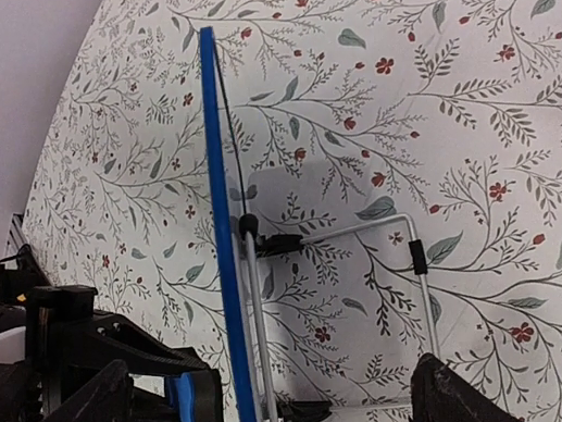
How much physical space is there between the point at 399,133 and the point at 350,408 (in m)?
0.233

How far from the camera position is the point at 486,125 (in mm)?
250

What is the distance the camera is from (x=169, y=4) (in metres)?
0.472

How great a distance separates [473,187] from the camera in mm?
253

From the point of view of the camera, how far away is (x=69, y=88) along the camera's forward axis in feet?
2.021

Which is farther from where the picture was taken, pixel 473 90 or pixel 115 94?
pixel 115 94

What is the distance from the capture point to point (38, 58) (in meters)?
0.606

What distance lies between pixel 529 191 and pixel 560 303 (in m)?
0.085

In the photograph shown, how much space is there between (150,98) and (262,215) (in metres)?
0.248

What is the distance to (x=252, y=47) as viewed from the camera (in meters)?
0.376

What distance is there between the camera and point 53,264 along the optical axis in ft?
1.863

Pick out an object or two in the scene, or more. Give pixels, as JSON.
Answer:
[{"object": "single bent wire prop", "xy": [352, 231]}]

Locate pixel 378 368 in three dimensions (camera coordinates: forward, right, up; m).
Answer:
(0.276, 0.079, -0.127)

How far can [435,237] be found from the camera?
0.266m

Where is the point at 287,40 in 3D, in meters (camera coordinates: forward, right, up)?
(0.353, 0.008, 0.174)

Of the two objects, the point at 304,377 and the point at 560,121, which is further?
the point at 304,377

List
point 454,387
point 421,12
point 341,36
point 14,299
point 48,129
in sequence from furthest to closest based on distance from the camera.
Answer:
point 48,129, point 14,299, point 341,36, point 421,12, point 454,387

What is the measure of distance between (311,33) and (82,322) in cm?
32.1
